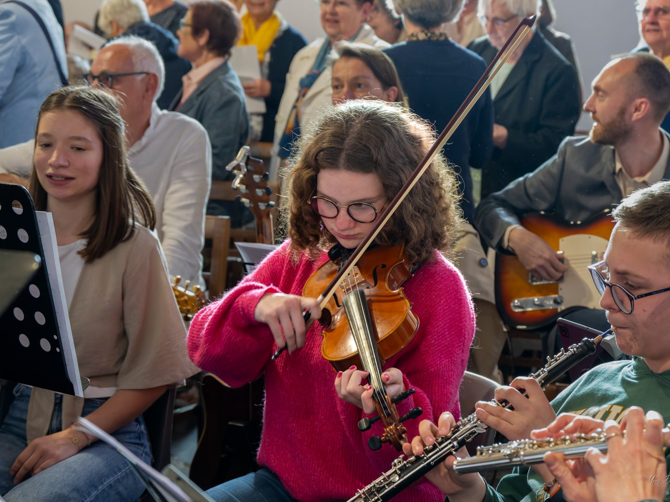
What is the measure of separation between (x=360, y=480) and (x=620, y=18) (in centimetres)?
233

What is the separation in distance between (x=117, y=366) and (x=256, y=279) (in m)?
0.41

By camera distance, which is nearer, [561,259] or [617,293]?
[617,293]

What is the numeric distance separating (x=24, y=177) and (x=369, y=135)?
1.89 m

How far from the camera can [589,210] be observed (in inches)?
104

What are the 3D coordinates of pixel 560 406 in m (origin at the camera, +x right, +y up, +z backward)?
(0.42, -0.29, -1.28)

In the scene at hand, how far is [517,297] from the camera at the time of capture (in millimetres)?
2697

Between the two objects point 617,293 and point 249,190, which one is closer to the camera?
point 617,293

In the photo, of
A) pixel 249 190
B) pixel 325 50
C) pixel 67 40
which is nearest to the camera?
pixel 249 190

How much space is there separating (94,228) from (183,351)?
378mm

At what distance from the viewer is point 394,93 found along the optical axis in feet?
9.49

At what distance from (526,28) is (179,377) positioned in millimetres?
1090

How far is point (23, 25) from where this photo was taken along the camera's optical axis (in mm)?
3372

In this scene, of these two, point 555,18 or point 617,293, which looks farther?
point 555,18

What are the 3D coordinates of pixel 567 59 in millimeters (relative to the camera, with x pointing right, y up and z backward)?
(986, 812, -2884)

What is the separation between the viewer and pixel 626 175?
2.58 m

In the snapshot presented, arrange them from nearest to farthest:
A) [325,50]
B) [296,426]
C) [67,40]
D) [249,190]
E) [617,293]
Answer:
1. [617,293]
2. [296,426]
3. [249,190]
4. [325,50]
5. [67,40]

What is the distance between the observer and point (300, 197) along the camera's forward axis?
5.13ft

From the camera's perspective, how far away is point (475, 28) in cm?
315

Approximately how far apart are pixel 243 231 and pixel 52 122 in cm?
175

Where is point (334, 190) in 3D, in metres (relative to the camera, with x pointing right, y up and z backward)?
(0.00, 0.12, -1.39)

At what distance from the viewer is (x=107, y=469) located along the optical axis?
147 centimetres

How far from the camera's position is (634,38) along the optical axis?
2.76 metres
